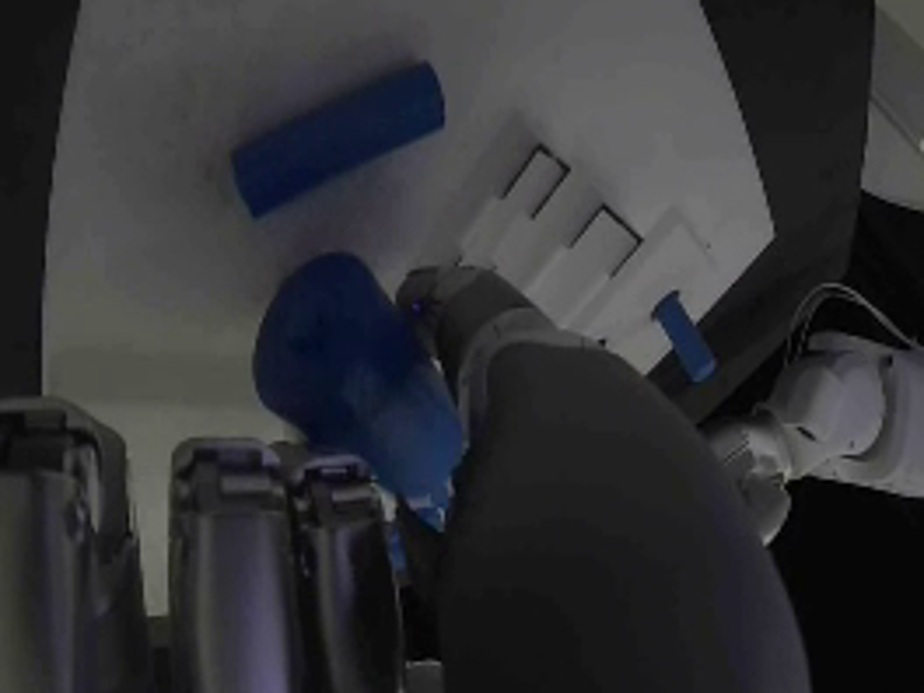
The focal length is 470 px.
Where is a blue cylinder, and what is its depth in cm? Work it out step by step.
Position in the image: (330, 141)
Edge pixels: (234, 187), (438, 87)
Size in pixels = √((438 − 234)² + (187 − 87)²) = 227 px
Physical size ≈ 5.2 cm
Distance = focal length × physical size ÷ size in pixels = 470 × 5.2 ÷ 227 = 10.8 cm
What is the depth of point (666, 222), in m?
0.20
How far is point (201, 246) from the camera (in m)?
0.12
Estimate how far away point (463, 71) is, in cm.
11.5
